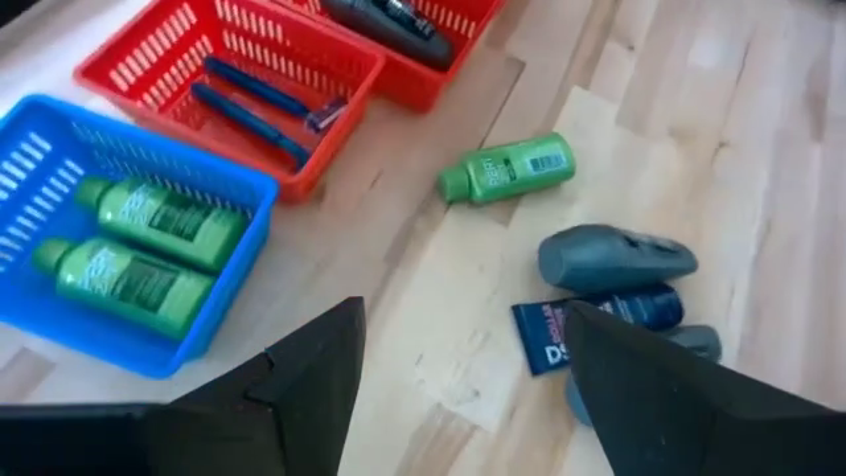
1. Quick one: depth of the dark grey bottle at (598,258)? Don't use digits.
Twenty-six centimetres.
2. The gripper needs to line up with the dark grey bottle at (598,258); what side-to-side move does that take? Don't use digits.
Nine centimetres to the right.
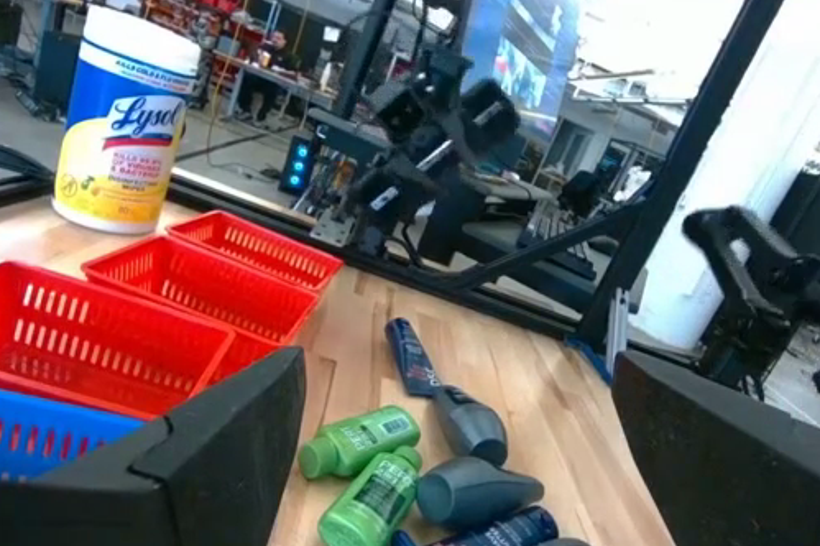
3. Quick one: depth of the bright green bottle at (360,520)? Don't use digits.
Twenty-seven centimetres.
4. The gripper needs to line up with the bright green bottle at (360,520); what side-to-side move does that take? Don't use digits.
Four centimetres to the left.
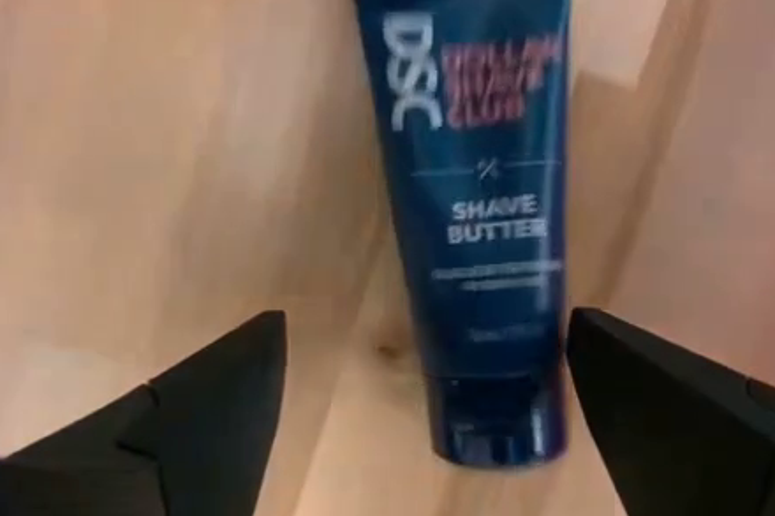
5. Quick one: depth of the cap at (497,416)? Don't use digits.
Ten centimetres.
6. The gripper needs to line up with the cap at (497,416); what side-to-side move does that take? Don't use digits.
One centimetre to the right.
